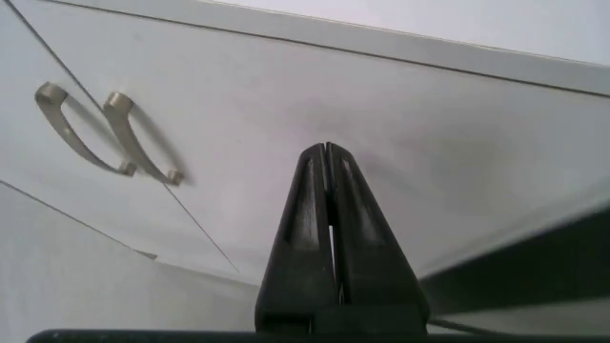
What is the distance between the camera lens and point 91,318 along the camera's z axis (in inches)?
34.95

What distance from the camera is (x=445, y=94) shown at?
0.149 m

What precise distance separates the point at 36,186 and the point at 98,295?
641 millimetres

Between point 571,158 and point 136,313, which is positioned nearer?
point 571,158

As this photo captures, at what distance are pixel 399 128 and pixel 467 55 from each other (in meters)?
0.051

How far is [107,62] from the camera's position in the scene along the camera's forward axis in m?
0.182

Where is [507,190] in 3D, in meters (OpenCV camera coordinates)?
(0.130, 0.013, 0.200)

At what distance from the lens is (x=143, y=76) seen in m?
0.188

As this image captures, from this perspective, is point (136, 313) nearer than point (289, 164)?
No

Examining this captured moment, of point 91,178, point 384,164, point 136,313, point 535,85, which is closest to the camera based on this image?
point 535,85

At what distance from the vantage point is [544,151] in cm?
16.4

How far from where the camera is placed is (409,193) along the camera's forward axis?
23.4 cm

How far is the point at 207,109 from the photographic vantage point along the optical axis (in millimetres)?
202

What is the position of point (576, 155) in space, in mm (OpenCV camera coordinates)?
(143, -7, 163)

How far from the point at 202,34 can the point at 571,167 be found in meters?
0.207

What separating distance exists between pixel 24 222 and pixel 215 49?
121.1 centimetres

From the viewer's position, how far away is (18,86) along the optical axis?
219 mm

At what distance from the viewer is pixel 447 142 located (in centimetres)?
17.4

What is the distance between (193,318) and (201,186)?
735 millimetres

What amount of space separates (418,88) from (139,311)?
3.348 feet

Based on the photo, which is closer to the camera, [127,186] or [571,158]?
[571,158]

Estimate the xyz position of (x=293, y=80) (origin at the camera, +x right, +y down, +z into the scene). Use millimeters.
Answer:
(-6, -47, 164)

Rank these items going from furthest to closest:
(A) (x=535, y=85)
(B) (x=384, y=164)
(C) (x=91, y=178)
(C) (x=91, y=178) → (B) (x=384, y=164) → (A) (x=535, y=85)
